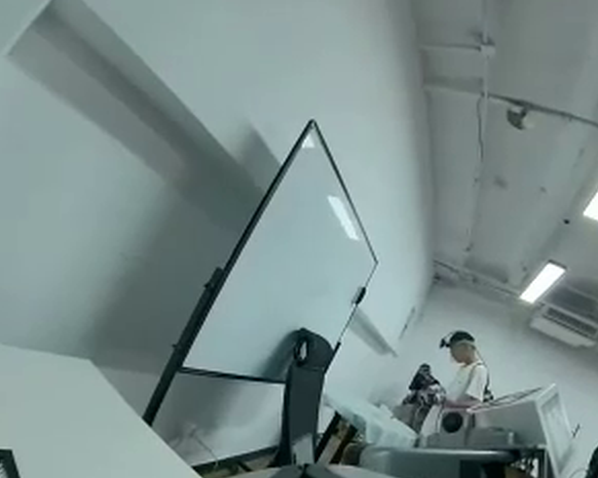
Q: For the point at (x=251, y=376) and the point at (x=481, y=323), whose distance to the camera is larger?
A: point at (x=481, y=323)
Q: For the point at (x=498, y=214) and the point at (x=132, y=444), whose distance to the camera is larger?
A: point at (x=498, y=214)
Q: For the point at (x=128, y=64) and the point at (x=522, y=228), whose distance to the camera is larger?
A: point at (x=522, y=228)
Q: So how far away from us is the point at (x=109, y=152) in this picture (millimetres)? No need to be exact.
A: 806
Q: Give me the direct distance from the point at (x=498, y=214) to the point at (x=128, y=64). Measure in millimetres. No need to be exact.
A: 3607
